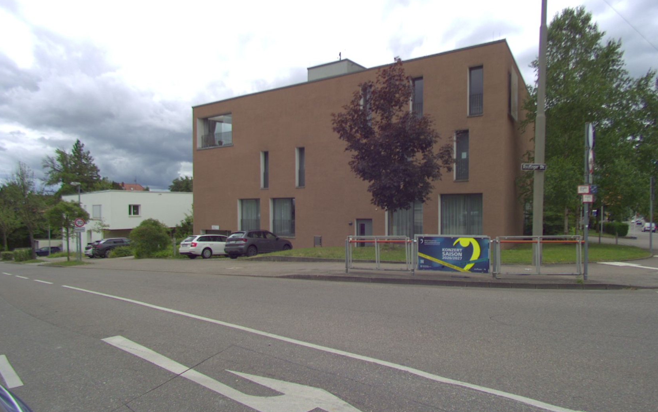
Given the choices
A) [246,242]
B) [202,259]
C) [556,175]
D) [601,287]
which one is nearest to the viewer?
[601,287]

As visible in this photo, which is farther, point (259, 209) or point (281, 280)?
point (259, 209)

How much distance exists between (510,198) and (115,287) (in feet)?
60.1

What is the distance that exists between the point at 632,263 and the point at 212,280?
1355 centimetres

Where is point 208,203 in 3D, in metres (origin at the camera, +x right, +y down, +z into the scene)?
(-9.31, -0.19, 30.67)

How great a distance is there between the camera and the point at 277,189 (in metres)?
26.9

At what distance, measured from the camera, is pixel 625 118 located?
1924cm

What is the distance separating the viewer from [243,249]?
20728 millimetres

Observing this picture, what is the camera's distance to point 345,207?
24.0m

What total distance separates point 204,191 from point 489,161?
69.3 feet

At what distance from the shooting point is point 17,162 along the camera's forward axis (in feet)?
116

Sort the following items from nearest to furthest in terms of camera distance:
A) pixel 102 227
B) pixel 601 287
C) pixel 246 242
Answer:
1. pixel 601 287
2. pixel 246 242
3. pixel 102 227

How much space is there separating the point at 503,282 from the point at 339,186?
51.0 ft

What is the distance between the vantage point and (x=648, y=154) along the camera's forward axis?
18.0 meters

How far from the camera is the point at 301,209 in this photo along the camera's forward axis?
25.8 m

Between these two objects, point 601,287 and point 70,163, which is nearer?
point 601,287

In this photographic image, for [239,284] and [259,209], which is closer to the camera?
[239,284]

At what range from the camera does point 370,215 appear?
906 inches

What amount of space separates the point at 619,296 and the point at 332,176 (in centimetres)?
1796

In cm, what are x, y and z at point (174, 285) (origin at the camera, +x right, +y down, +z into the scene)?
(-467, 234, 1190)

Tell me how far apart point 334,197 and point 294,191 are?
10.3 ft

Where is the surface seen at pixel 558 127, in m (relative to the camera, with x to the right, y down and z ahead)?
(11.26, -3.73, 19.32)

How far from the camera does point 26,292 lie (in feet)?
38.6
